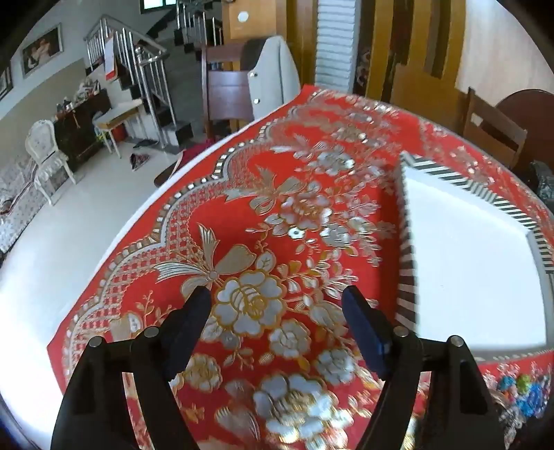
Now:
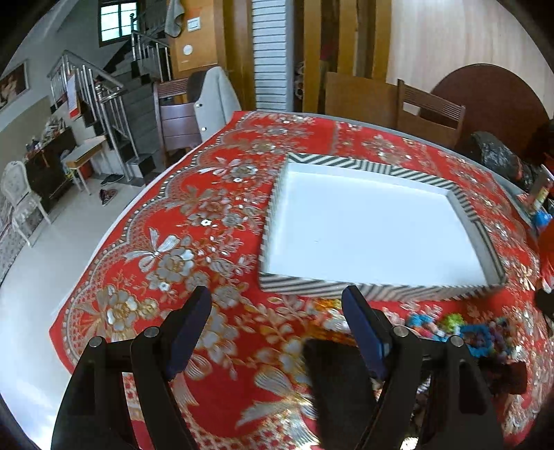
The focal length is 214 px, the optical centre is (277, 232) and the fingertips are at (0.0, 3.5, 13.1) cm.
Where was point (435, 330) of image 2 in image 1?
[514, 392]
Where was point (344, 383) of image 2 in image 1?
out of view
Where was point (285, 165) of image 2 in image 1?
[400, 168]
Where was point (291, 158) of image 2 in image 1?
[404, 159]
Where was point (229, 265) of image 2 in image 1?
[339, 314]
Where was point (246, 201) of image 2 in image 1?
[351, 208]
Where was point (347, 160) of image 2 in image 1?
[459, 177]
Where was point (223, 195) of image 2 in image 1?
[316, 192]
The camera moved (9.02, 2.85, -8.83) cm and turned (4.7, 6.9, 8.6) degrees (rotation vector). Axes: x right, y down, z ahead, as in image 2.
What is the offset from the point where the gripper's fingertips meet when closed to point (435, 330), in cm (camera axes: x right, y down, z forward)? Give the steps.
In image 1: (514, 392)
Lens distortion: too large to triangulate
Estimated depth ≈ 15.4 cm
Right of the camera ≈ 15.9 cm
Down from the camera ≈ 9.9 cm
From the fingertips = (right, down, depth) − fingertips = (15.9, 9.9, 15.4) − (0.0, 3.5, 13.1) = (15.9, 6.4, 2.3) cm
Would closing now pinch that exact spot? no
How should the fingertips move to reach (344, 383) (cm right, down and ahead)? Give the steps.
In image 1: out of view, so can't triangulate
Estimated depth ≈ 12.0 cm
Right of the camera ≈ 4.8 cm
Down from the camera ≈ 10.8 cm
From the fingertips = (right, down, depth) − fingertips = (4.8, 10.8, 12.0) − (0.0, 3.5, 13.1) = (4.8, 7.3, -1.1) cm
Would closing now pinch that exact spot? no
